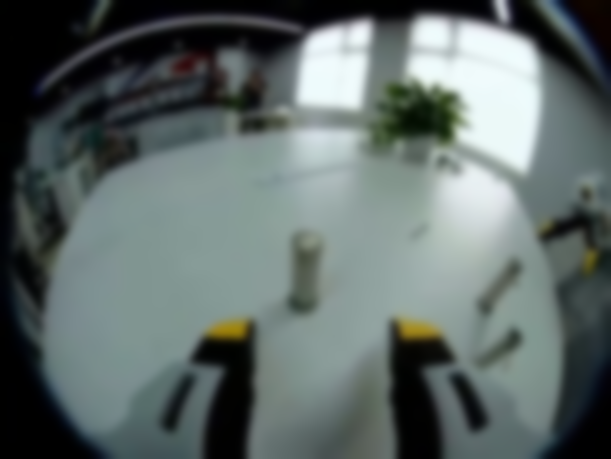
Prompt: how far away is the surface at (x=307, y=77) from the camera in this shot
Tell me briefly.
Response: 306.3cm, roughly.

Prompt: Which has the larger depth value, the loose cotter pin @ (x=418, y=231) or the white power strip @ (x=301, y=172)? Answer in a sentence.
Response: My answer is the white power strip.

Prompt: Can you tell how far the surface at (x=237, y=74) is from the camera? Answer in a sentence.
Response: The camera is 350.0cm from the surface at (x=237, y=74).

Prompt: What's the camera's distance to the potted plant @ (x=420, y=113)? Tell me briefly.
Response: About 61.2cm.

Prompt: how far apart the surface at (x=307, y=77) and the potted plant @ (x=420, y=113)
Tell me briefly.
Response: roughly 358.2cm

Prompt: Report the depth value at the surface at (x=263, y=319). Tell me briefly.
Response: Roughly 14.2cm.

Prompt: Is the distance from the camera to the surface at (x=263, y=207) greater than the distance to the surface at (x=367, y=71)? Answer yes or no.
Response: no

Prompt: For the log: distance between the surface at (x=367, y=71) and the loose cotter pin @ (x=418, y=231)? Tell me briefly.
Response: Approximately 303.7cm.

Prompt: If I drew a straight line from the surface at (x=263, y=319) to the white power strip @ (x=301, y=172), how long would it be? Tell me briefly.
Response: About 32.9cm, straight-line.

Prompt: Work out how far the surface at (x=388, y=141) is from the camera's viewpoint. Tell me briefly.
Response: Estimated at 62.4cm.

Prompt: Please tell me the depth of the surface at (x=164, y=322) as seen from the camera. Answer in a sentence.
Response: That's 11.9cm.

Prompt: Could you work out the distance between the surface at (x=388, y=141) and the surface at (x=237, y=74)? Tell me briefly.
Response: Looks like 505.3cm.

